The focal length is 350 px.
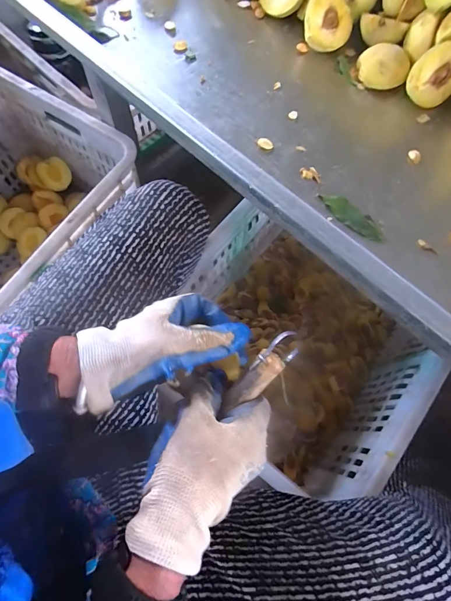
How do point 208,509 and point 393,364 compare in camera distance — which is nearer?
point 208,509

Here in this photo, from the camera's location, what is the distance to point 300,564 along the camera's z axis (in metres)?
0.288

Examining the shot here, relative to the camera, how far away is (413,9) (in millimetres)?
428

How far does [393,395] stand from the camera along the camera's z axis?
0.492 m

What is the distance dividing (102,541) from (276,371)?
212 mm

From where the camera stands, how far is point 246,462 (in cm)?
24.5

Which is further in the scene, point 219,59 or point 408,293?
point 219,59

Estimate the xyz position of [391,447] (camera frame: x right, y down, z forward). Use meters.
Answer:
(0.196, 0.173, 0.411)

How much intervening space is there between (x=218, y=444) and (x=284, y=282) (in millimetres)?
521

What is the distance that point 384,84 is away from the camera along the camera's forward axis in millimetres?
439

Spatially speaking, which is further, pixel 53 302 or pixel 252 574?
pixel 53 302

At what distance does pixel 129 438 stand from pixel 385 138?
0.444 metres

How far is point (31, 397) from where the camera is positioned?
25.0cm

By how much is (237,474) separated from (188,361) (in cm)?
8.5

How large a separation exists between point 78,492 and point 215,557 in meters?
0.132

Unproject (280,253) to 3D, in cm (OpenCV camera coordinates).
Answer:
(12.2, -10.5, 77.5)

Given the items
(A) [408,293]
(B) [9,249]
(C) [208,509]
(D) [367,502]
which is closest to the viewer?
(C) [208,509]

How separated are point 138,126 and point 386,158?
0.488 m

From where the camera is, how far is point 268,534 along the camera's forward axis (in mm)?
306

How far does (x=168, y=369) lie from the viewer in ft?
0.855

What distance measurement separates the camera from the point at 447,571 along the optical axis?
11.00 inches

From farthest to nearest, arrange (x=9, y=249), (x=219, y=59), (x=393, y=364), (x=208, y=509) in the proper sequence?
(x=9, y=249), (x=393, y=364), (x=219, y=59), (x=208, y=509)

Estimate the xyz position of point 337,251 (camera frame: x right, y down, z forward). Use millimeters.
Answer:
(95, -41, 297)
